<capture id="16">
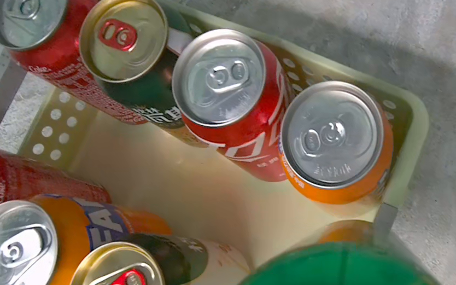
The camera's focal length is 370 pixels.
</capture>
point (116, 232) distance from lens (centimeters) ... 25.4
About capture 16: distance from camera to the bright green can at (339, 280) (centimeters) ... 6.6
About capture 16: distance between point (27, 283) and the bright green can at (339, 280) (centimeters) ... 20.7
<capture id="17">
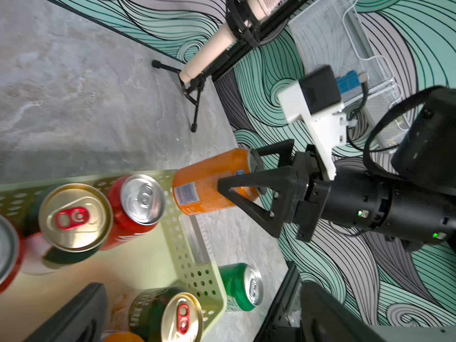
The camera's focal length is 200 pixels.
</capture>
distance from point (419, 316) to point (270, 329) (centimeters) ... 46.4
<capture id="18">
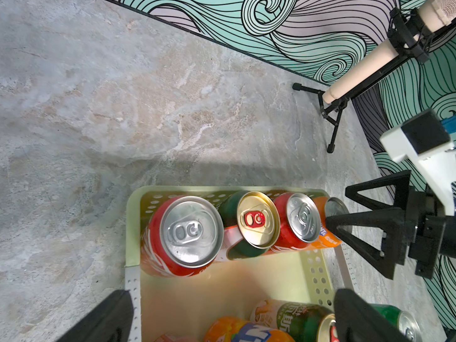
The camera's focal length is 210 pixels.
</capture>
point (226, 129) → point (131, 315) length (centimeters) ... 33.1
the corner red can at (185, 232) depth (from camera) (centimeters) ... 16.8
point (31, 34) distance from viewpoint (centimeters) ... 28.4
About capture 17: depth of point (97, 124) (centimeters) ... 31.8
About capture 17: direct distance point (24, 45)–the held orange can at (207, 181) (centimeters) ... 33.1
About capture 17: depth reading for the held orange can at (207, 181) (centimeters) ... 24.8
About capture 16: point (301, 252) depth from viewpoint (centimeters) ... 7.9
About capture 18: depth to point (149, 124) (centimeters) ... 31.9
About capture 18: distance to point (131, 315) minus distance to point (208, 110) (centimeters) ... -29.5
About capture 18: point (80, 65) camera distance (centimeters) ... 30.1
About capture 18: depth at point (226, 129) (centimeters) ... 39.4
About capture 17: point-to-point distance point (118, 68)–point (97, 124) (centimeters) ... 15.1
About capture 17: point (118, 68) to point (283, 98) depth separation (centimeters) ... 20.1
